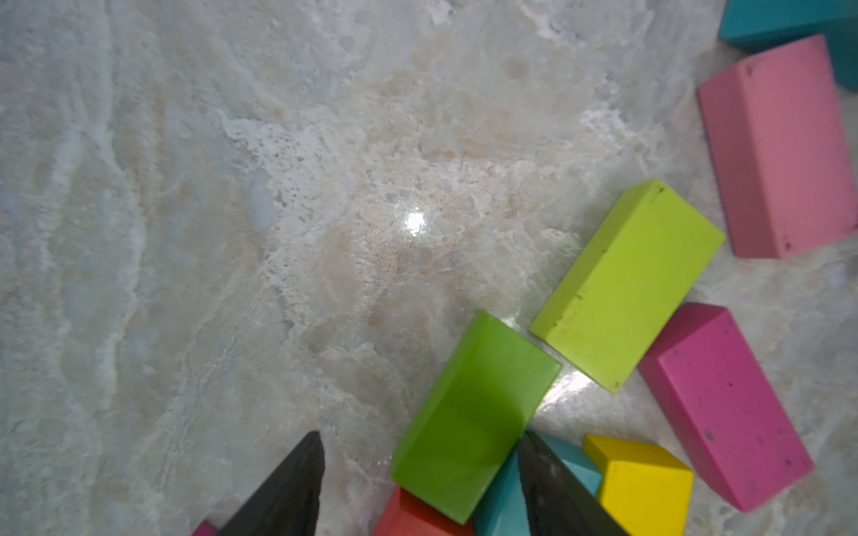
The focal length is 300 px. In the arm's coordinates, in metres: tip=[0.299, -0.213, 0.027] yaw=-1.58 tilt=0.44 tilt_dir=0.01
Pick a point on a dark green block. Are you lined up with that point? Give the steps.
Dark green block: at (473, 418)
Spot straight below the gripper: (422, 436)
Error right in the picture ≈ 0.017 m
Error up in the picture ≈ 0.005 m
Picture right, in the arm's axes = (cos(yaw), sin(yaw)) = (cos(-1.58), sin(-1.58)) = (-0.009, -1.000)
Picture up, in the arm's axes = (-sin(yaw), cos(yaw)) = (1.000, -0.009)
Move = error right * picture right + error up * picture up = 0.017 * (-0.009, -1.000) + 0.005 * (1.000, -0.009) = (0.005, -0.017) m
Target = tip + move = (0.299, -0.213) + (0.005, -0.017) = (0.304, -0.230) m
Distance to move = sqrt(0.005^2 + (-0.017)^2) = 0.018 m
Lined up (within 0.02 m)? 0.018 < 0.02, so yes
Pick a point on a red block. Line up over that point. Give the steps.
Red block: at (414, 514)
Spot straight below the gripper: (422, 436)
Error right in the picture ≈ -0.003 m
Error up in the picture ≈ -0.026 m
Picture right, in the arm's axes = (cos(yaw), sin(yaw)) = (cos(-1.58), sin(-1.58)) = (-0.009, -1.000)
Picture up, in the arm's axes = (-sin(yaw), cos(yaw)) = (1.000, -0.009)
Move = error right * picture right + error up * picture up = -0.003 * (-0.009, -1.000) + (-0.026) * (1.000, -0.009) = (-0.026, 0.003) m
Target = tip + move = (0.299, -0.213) + (-0.026, 0.003) = (0.273, -0.210) m
Distance to move = sqrt((-0.026)^2 + 0.003^2) = 0.026 m
Lined up before the move (within 0.02 m)? 0.026 >= 0.02, so no
